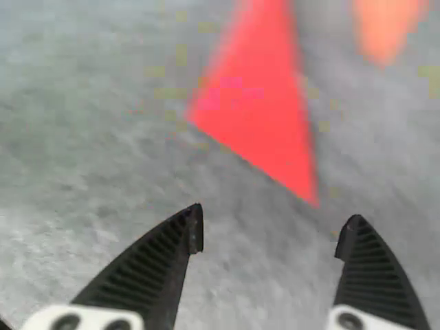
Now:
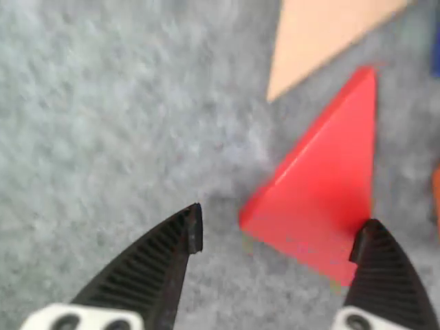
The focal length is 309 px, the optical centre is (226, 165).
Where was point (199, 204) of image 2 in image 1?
on the gripper
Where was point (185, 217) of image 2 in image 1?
on the gripper
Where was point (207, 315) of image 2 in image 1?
[144, 152]
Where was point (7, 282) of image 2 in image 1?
out of view
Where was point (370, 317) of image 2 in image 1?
on the gripper
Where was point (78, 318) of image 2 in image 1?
on the gripper
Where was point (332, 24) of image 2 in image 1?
out of view
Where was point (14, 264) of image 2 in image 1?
out of view
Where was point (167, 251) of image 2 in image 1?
on the gripper
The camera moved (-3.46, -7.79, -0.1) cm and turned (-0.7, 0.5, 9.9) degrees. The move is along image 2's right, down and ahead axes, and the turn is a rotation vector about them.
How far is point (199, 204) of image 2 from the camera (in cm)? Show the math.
Same point in image 1: it moves with the camera, so can't triangulate
Depth: about 12.1 cm
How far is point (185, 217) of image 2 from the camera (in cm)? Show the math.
Same point in image 1: it moves with the camera, so can't triangulate
Depth: about 11.3 cm
